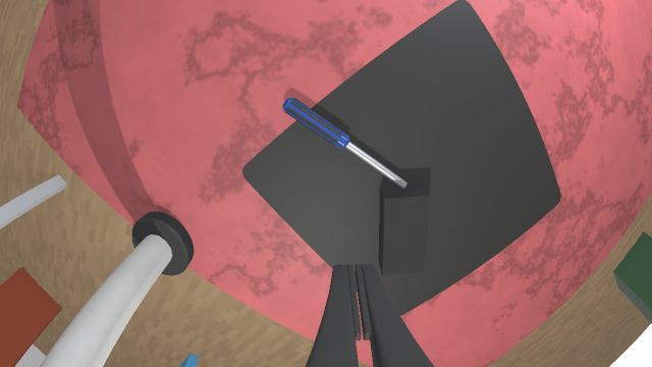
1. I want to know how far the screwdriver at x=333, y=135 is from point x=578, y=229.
It's about 40.7 cm.
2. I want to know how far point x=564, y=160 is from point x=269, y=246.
It's about 39.8 cm.
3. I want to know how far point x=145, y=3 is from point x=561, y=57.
It's about 48.7 cm.
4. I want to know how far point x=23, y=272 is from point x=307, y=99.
It's about 278.8 cm.
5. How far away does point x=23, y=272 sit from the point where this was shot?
The depth is 132.4 cm.
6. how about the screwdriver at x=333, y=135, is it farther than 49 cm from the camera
No
